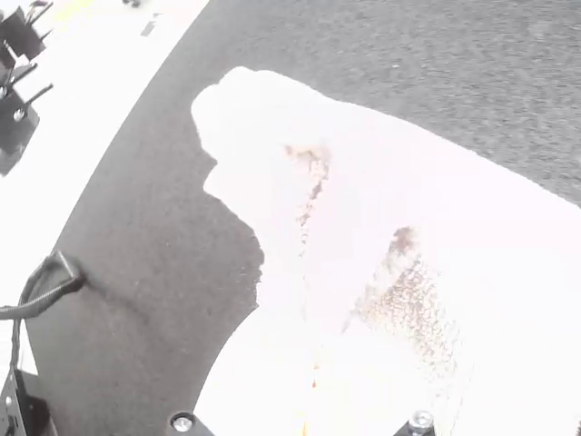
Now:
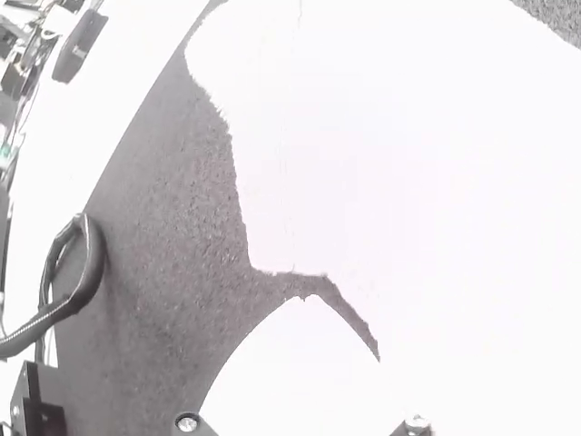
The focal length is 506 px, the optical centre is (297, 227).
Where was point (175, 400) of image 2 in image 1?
[141, 337]
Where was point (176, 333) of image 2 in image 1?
[139, 298]
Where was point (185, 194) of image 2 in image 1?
[137, 219]
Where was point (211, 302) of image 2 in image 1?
[161, 270]
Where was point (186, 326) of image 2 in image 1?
[146, 291]
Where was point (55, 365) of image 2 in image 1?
[34, 373]
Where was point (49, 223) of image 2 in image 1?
[11, 280]
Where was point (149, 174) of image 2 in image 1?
[107, 216]
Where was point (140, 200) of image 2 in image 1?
[102, 233]
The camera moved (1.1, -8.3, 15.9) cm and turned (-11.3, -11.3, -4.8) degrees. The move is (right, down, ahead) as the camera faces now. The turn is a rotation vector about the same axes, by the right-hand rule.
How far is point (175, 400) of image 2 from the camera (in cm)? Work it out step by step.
Match in image 1: (141, 337)
Lens distortion: too large to triangulate
Depth ≈ 23.1 cm
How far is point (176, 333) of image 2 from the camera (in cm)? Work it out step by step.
Match in image 1: (139, 298)
Lens distortion: too large to triangulate
Depth ≈ 24.5 cm
